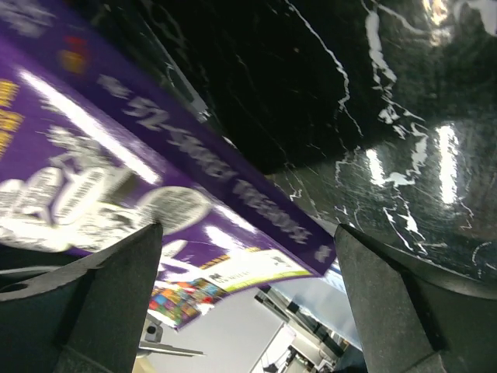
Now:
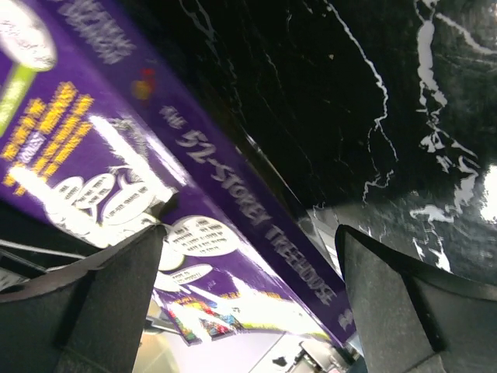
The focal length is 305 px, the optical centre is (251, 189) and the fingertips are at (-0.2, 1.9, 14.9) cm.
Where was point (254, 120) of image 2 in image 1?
[227, 118]
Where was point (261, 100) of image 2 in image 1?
[234, 99]
